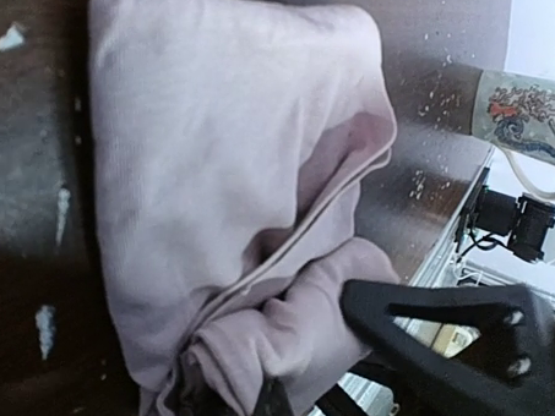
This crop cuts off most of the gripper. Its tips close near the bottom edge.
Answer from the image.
[request] How far is it, along the gripper's heading, from the fingertips to the patterned mug?
[reply] About 9.9 inches.
[request] How far is the patterned mug laterally from where the fingertips are?
[reply] 11.1 inches right.
